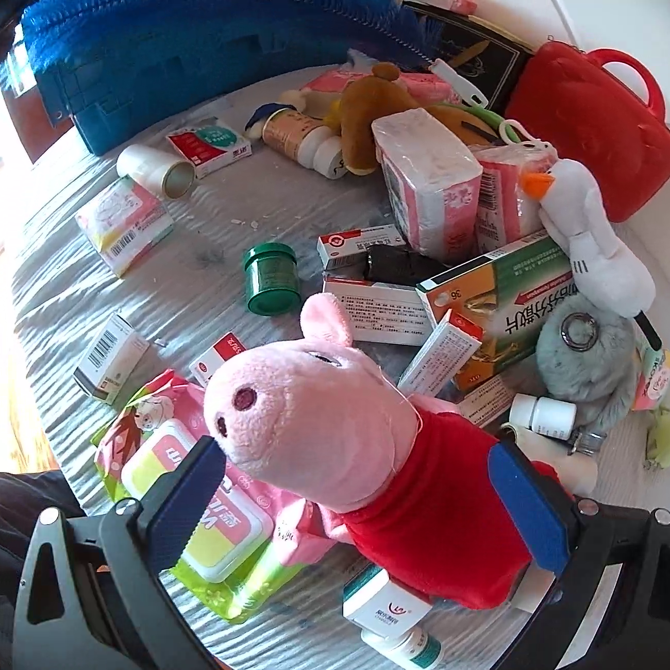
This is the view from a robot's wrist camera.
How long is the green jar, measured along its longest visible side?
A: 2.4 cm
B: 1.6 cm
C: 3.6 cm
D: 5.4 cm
D
